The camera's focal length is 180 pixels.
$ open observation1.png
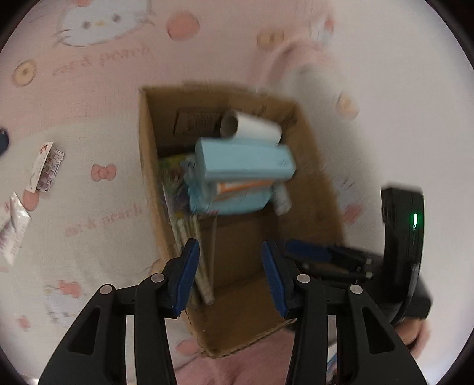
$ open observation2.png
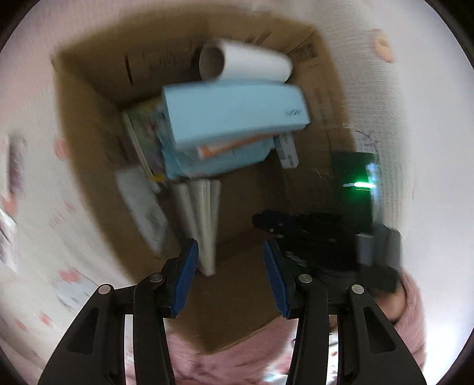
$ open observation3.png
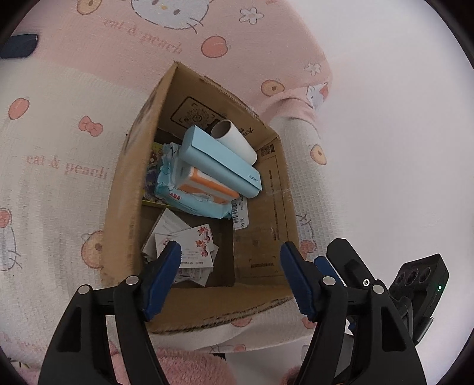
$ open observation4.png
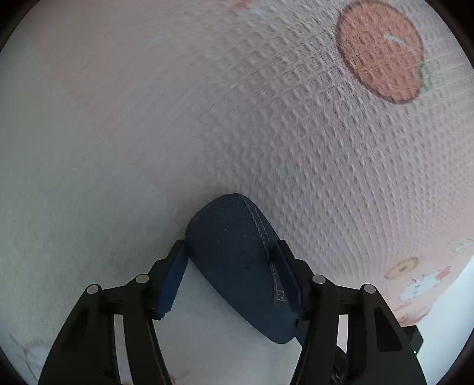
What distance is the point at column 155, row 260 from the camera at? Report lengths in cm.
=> ~12.5 centimeters
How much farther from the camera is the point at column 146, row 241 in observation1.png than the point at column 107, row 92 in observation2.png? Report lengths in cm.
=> 16.7 centimeters
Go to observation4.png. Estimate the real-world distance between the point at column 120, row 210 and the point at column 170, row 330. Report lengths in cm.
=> ~10.6 centimeters
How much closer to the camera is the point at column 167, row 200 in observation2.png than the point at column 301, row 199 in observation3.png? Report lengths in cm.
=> 16.5 centimeters
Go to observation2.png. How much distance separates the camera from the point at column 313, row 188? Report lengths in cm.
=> ~23.9 centimeters
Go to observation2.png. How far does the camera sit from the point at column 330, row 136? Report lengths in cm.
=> ~18.4 centimeters
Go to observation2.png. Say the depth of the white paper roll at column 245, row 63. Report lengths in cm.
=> ~13.3 centimeters
